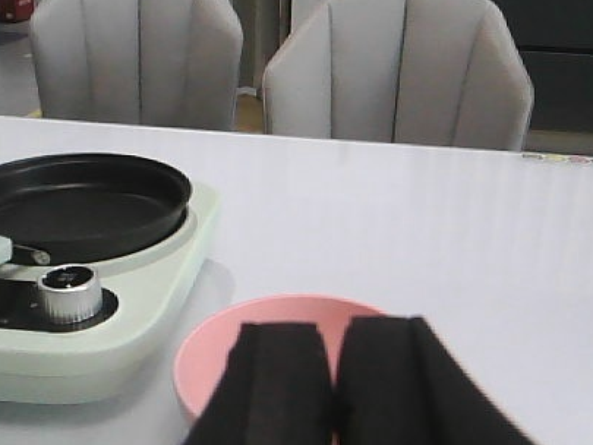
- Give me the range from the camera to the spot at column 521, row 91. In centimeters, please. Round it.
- ~117cm
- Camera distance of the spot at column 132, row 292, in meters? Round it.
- ~0.42m
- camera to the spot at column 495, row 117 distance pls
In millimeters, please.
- ~1209mm
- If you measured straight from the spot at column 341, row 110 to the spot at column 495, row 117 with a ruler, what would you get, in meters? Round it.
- ~0.28m
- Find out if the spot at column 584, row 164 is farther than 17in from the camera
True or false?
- true
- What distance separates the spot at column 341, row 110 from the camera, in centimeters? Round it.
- ~133cm
